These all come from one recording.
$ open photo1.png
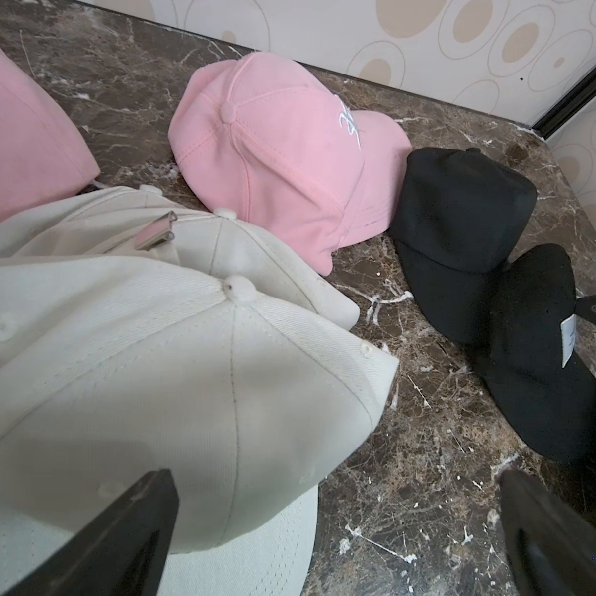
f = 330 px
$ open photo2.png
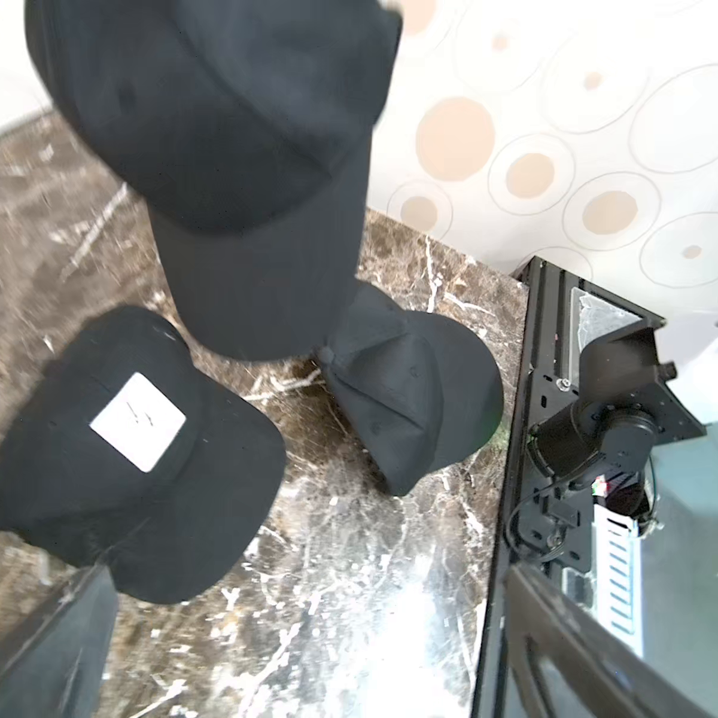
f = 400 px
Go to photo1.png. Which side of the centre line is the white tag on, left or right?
Right.
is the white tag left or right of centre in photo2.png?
Left.
